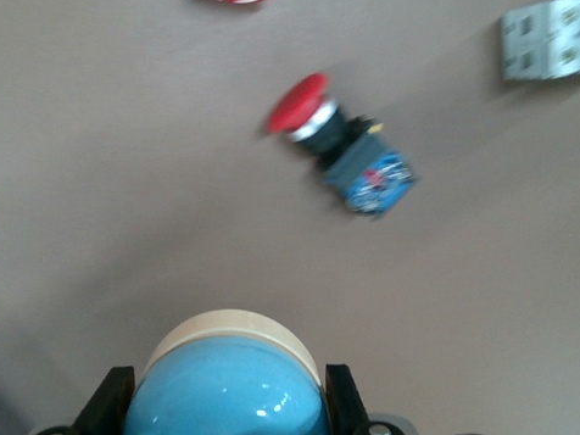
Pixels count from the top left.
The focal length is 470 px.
<question>what depth is pixel column 247, row 198 at
Answer in meters. Round it. Tell me briefly.</question>
<answer>0.27 m, roughly.</answer>
<question>Where in the image can you see a blue bell?</question>
<answer>column 228, row 412</answer>
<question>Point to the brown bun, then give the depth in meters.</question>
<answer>I don't see any brown bun in this image.</answer>
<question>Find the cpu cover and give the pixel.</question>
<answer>The camera can't see the cpu cover from here.</answer>
<question>need distance pixel column 275, row 418 to pixel column 90, row 299
Answer in meters. Round it. Tell me briefly.</question>
<answer>Roughly 0.19 m.</answer>
